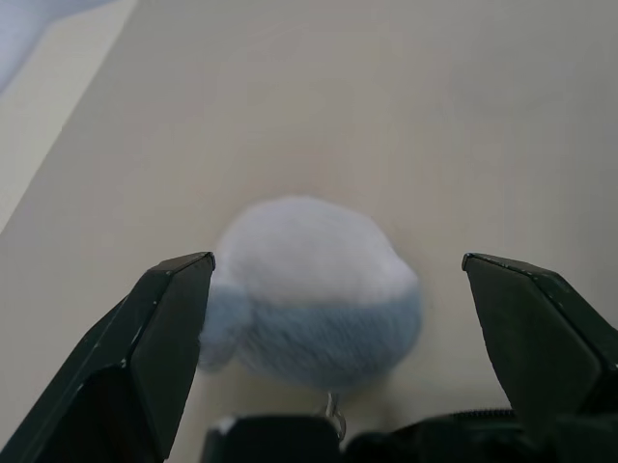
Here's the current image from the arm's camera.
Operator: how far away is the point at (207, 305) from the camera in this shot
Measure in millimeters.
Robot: 100 millimetres
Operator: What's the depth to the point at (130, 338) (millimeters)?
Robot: 62 millimetres
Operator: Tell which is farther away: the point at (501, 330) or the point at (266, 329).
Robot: the point at (266, 329)
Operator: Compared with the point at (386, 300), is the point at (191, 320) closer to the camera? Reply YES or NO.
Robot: YES
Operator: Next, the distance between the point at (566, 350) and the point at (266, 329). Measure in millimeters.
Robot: 71 millimetres
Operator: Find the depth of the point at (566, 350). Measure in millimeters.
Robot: 65 millimetres
